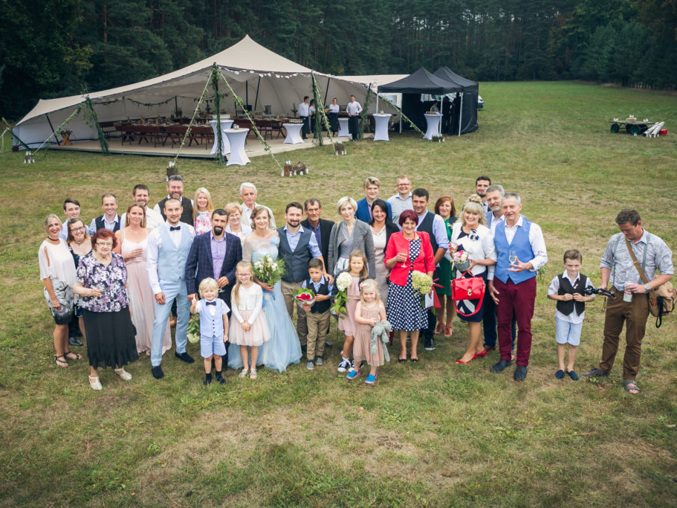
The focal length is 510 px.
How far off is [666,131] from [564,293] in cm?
2064

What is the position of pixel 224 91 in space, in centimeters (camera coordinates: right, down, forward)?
(-561, -794, 2509)

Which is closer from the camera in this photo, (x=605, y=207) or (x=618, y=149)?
(x=605, y=207)

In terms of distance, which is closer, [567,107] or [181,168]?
[181,168]

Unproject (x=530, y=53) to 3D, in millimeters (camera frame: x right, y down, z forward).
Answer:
(27448, -28503, 72738)

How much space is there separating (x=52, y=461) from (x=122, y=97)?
1863 cm

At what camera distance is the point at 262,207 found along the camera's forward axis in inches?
198

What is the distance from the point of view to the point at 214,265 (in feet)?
16.0

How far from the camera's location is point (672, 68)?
39.5 metres

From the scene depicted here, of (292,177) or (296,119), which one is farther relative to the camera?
(296,119)

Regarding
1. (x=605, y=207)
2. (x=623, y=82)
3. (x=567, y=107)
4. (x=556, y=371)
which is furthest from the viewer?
(x=623, y=82)

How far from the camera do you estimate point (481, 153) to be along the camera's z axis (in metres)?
17.9

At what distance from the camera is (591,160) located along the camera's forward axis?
16350 mm

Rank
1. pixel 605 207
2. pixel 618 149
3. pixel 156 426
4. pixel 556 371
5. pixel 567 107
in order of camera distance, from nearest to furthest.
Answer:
pixel 156 426, pixel 556 371, pixel 605 207, pixel 618 149, pixel 567 107

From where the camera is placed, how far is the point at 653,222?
32.0 feet

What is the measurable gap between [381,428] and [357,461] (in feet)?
1.54

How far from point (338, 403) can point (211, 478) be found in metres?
1.30

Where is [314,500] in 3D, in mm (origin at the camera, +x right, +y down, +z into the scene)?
(-160, 1653, 3434)

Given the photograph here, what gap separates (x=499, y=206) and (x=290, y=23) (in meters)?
45.3

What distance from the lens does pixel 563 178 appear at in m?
13.8

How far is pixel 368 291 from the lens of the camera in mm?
4768

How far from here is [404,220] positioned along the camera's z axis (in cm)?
500

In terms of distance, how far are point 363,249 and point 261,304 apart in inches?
44.5
